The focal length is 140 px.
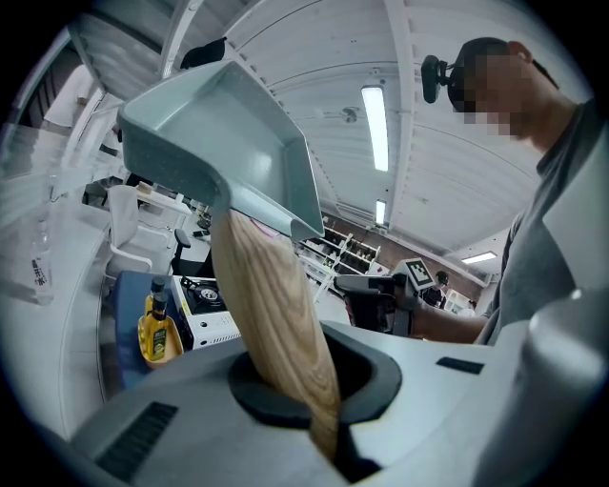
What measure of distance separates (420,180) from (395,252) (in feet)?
8.310

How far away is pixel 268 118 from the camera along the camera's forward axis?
16.3 cm

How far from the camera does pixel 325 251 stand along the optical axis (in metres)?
4.666

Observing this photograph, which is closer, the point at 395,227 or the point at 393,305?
the point at 393,305

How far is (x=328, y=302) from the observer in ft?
11.199

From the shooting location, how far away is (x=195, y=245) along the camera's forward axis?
2.673m

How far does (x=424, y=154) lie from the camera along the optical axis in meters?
1.457

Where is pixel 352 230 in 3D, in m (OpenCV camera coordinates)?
(1.572, -0.444, 4.613)

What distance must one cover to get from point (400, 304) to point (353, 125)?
2.459 m

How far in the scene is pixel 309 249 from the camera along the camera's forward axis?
4.890 meters

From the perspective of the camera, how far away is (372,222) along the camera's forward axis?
4.255 meters

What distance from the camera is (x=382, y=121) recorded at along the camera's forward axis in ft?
3.596

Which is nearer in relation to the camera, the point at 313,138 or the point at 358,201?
the point at 313,138

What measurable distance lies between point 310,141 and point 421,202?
255.3 centimetres

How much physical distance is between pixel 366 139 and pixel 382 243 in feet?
10.356

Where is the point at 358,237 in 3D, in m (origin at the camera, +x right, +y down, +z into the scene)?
(1.741, -0.186, 4.453)

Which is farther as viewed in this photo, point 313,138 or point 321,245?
point 321,245
